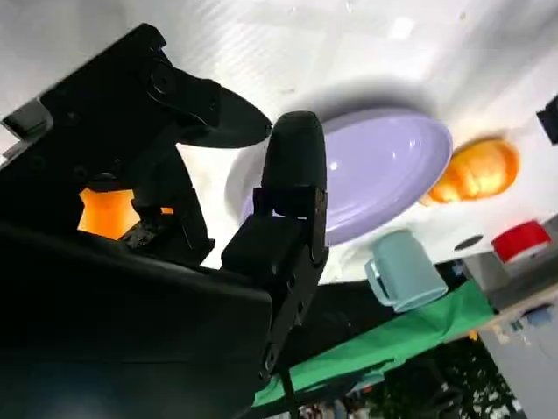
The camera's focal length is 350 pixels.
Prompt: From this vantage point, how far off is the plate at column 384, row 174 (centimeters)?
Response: 33.2 centimeters, roughly.

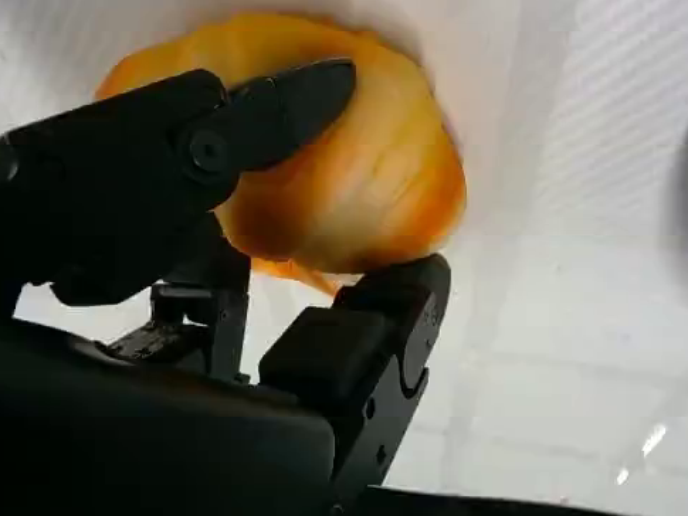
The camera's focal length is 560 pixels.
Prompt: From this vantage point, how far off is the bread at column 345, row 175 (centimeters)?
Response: 12.5 centimeters, roughly.

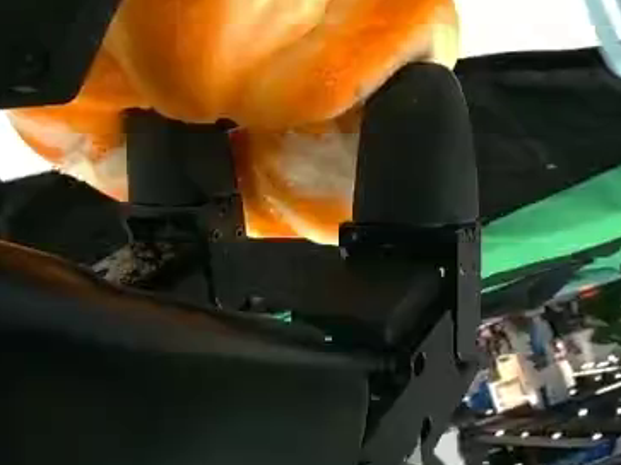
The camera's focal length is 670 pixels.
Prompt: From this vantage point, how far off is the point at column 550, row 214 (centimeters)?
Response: 83.4 centimeters, roughly.

